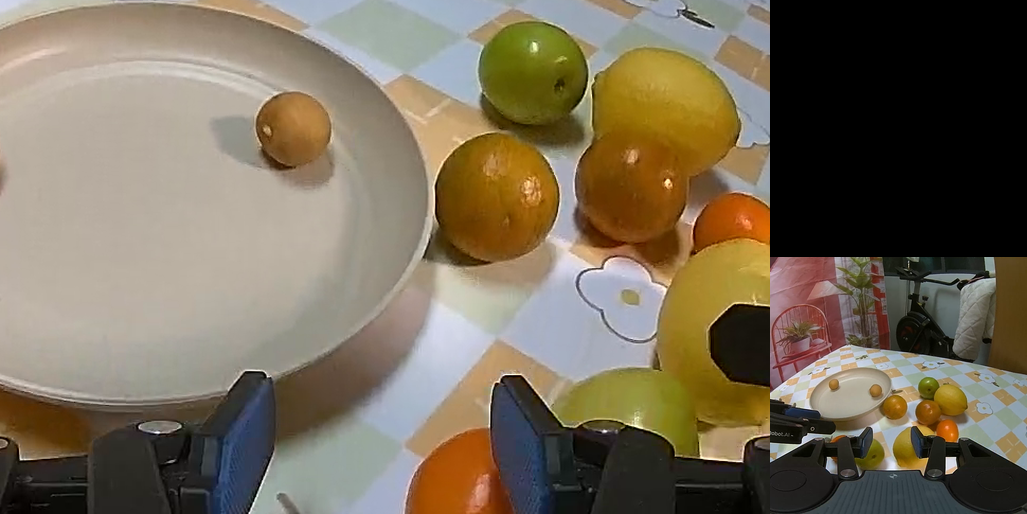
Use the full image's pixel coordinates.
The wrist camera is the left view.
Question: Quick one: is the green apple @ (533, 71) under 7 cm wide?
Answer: Yep.

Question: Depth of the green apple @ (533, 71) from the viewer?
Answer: Roughly 33.5 cm from the viewpoint.

